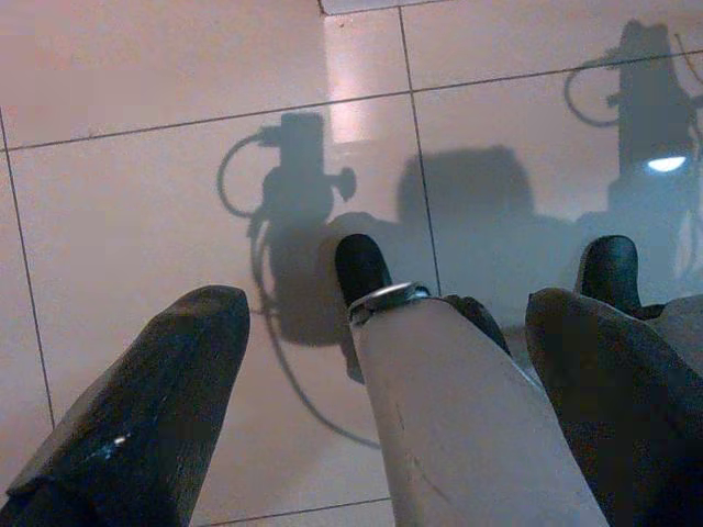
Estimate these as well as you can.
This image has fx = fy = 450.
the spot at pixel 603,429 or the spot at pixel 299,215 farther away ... The spot at pixel 299,215.
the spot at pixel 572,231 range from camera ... 60.6 cm.
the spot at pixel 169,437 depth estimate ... 6.5 cm.
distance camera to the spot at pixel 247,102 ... 58.6 cm.
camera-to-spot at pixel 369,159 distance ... 59.5 cm.
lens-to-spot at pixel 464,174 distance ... 59.9 cm.
